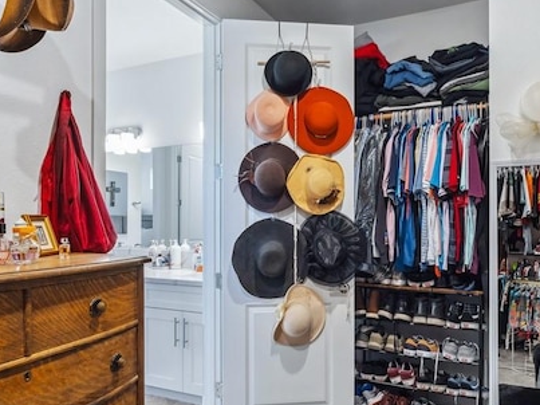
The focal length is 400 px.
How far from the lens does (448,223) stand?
2.16m

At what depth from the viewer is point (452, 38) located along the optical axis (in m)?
2.75

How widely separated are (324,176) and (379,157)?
0.49m

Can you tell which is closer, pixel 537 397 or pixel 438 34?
pixel 537 397

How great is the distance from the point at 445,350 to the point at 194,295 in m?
1.72

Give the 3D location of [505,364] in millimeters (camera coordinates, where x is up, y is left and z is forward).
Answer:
(-737, -1077, 1678)

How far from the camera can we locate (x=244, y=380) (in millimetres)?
2272

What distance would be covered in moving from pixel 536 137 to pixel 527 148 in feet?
0.19

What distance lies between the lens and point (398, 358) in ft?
8.53

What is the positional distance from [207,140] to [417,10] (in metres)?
1.80

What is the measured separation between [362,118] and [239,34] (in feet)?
3.05

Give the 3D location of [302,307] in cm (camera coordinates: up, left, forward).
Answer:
(-58, -18, 216)

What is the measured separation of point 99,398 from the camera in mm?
1068

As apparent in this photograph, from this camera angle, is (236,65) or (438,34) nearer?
(236,65)

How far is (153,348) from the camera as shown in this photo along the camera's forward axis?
305 centimetres

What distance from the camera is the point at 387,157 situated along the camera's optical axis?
7.77ft

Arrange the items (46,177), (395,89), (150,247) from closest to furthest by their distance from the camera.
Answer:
(46,177) → (395,89) → (150,247)

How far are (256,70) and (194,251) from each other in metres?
1.79

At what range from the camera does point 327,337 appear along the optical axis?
7.54ft

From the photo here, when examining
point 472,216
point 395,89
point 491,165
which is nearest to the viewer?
point 491,165

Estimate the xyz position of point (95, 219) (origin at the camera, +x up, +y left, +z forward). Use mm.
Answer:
(-62, 601, 1475)

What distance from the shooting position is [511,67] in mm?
1724

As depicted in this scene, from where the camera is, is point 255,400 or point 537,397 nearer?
point 537,397
